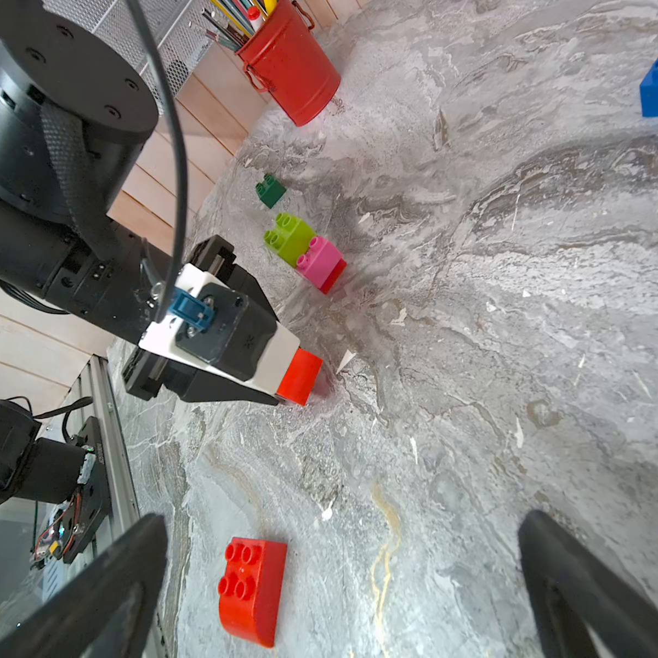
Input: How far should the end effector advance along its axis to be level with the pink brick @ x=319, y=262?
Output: The pink brick @ x=319, y=262: 8.7 in.
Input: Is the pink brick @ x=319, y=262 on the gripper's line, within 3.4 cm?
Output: yes
